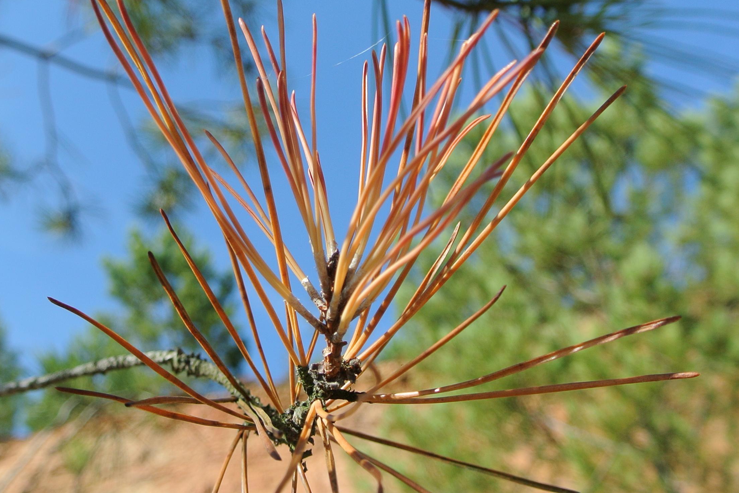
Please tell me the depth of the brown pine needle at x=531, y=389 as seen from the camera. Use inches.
roughly 5.5in
